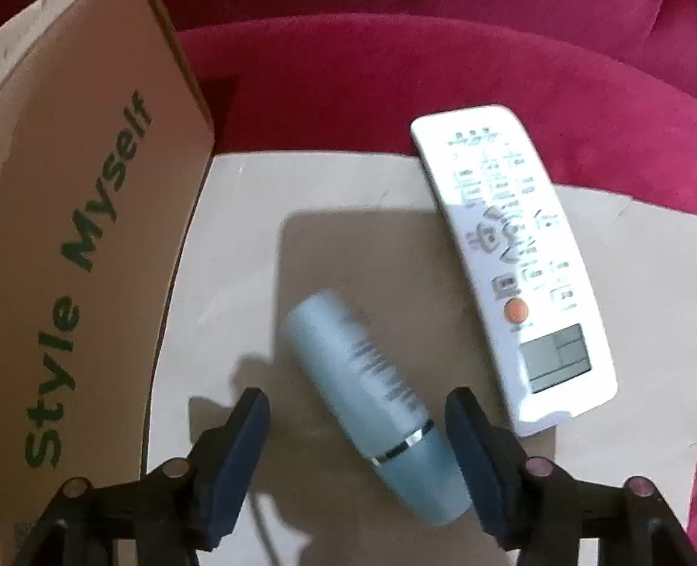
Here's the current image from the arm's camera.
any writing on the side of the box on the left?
Yes, it has "Style Myself" printed on it in dark green letters.

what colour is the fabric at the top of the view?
The fabric is a deep red or magenta.

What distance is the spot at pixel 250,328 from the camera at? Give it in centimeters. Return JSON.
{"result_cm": 14.3}

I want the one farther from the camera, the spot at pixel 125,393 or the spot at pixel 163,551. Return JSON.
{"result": "spot at pixel 125,393"}

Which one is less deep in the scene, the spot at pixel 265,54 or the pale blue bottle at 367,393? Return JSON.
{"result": "pale blue bottle at 367,393"}

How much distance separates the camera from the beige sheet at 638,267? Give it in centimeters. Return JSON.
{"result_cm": 13.1}

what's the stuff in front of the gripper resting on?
It's resting on a flat, pale beige sheet that looks like paper or cardboard.

